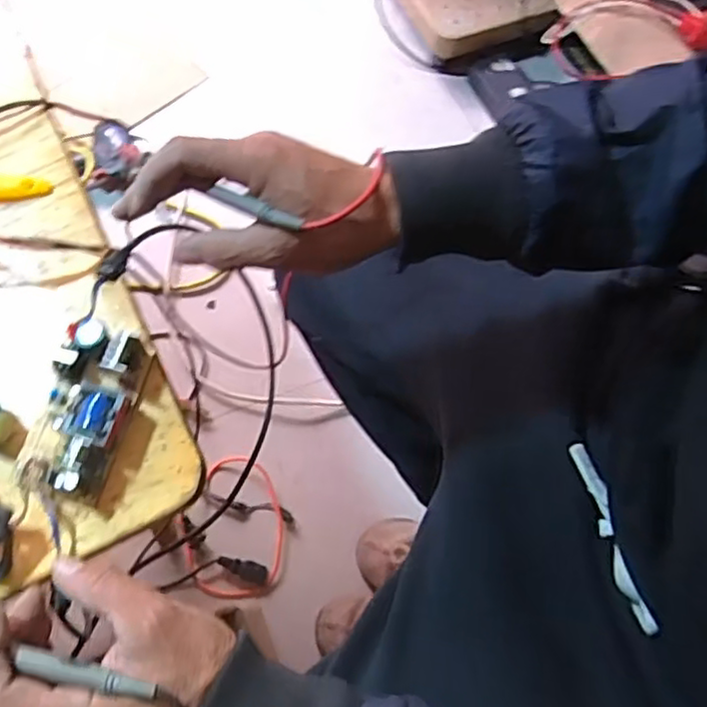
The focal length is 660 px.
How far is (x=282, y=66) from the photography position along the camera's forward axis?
1.258 metres

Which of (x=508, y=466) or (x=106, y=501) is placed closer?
(x=106, y=501)

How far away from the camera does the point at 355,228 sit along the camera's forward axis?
361mm

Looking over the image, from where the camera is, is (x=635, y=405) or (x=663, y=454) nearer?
(x=663, y=454)

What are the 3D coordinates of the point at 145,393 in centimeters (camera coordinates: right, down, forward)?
(-13.0, 2.5, 40.1)

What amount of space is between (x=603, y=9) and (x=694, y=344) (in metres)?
0.773

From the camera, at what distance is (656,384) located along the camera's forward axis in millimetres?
464

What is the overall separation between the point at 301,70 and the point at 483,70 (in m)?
0.355

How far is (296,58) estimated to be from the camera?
49.31 inches

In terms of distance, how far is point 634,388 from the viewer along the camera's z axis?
1.598 ft

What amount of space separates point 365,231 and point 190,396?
0.640 m

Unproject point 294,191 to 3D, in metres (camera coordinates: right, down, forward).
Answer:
(-0.033, -0.087, 0.345)

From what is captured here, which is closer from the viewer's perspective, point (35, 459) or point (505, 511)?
point (35, 459)

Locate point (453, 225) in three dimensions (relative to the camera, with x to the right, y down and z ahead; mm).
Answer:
(54, -74, 381)

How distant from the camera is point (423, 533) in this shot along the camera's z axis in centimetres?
46.9

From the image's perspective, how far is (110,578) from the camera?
33.3 centimetres

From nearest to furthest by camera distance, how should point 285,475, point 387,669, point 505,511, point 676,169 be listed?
point 676,169
point 387,669
point 505,511
point 285,475

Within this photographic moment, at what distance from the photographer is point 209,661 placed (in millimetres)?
333

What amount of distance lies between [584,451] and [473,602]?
0.125 metres

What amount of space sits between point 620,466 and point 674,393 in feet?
0.196

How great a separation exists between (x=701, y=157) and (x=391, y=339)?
0.973ft

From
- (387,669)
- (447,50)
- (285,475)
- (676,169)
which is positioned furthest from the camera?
(447,50)

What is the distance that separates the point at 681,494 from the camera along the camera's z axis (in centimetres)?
39.8
